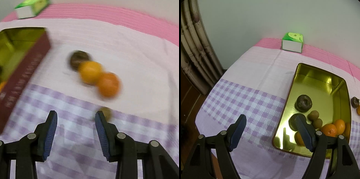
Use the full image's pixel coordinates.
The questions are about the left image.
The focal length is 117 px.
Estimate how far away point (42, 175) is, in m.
0.123
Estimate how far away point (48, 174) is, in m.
0.124
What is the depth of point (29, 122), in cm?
17.0
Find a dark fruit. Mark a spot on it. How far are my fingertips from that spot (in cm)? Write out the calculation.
Where the fingertips would meet: at (76, 116), depth ≈ 12.9 cm
Dark fruit: at (78, 58), depth ≈ 20.1 cm
Forward = object depth − fingertip depth = 20.1 − 12.9 = 7.2 cm
Right of the fingertips ≈ 0.4 cm
Down from the fingertips ≈ -8.1 cm
Distance = √(forward² + right² + down²) = √(7.2² + 0.4² + (-8.1)²) = 10.8 cm
